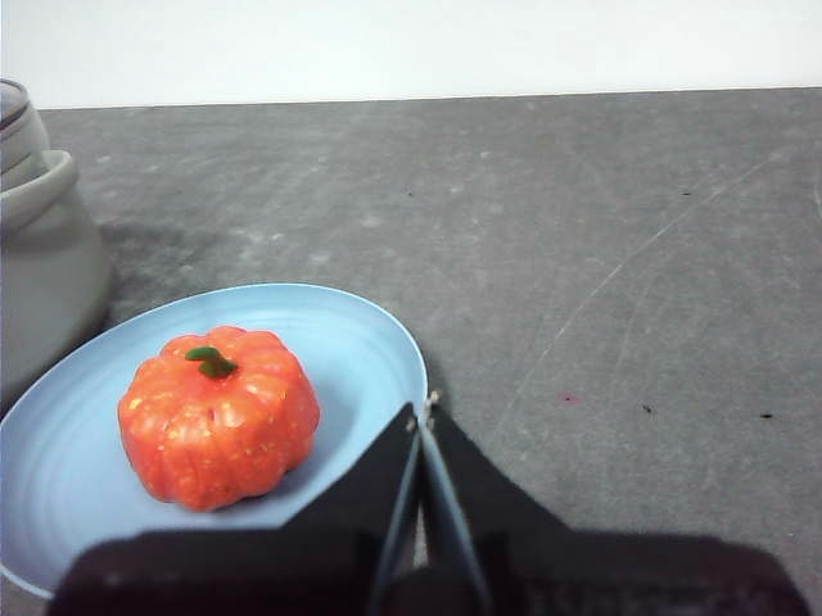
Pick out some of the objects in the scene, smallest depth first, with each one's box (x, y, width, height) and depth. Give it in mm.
1. orange pumpkin: [118, 326, 202, 185]; 224 mm
2. light blue plate: [0, 284, 426, 314]; 266 mm
3. gray ceramic pot: [0, 150, 112, 259]; 301 mm

